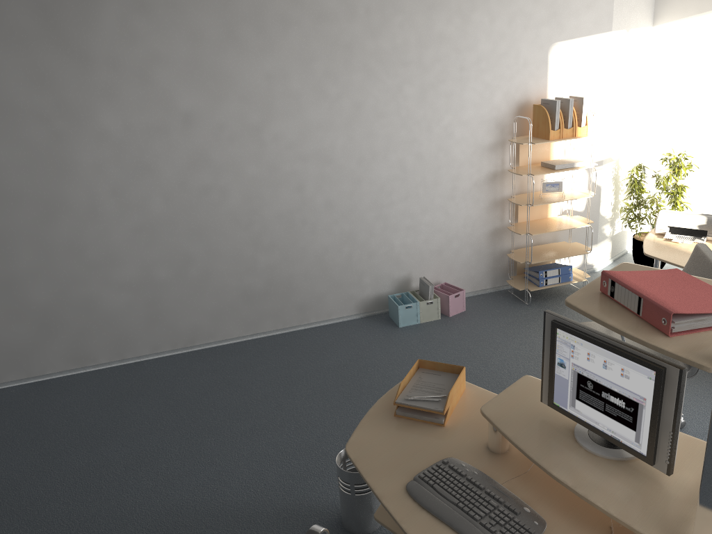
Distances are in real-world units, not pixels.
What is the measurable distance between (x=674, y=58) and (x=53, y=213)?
5383mm

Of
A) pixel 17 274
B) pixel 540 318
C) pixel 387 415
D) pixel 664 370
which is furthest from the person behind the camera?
pixel 540 318

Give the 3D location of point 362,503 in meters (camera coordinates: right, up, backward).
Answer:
(0.03, -1.13, -2.93)

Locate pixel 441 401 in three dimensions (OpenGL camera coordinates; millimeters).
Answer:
(361, -566, -2594)

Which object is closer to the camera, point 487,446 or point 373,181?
point 487,446

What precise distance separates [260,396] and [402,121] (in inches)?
93.3

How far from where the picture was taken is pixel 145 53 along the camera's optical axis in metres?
4.19

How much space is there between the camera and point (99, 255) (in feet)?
14.8

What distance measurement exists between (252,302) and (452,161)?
201 cm

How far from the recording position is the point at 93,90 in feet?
13.7

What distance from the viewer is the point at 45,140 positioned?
4180 mm

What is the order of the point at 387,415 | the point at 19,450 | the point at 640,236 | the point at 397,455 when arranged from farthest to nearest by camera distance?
the point at 640,236
the point at 19,450
the point at 387,415
the point at 397,455

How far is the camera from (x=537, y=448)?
2.14m

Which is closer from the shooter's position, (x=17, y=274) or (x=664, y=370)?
(x=664, y=370)

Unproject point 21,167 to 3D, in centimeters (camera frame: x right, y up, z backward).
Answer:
(-227, 67, -419)

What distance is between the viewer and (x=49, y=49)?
4.02 m

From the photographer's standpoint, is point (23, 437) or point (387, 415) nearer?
point (387, 415)

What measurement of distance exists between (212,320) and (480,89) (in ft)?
9.34

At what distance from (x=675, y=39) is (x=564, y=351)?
15.2 feet

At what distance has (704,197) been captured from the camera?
5745 millimetres

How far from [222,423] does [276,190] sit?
179 centimetres

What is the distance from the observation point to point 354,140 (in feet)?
15.7

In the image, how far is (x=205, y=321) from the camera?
16.2ft
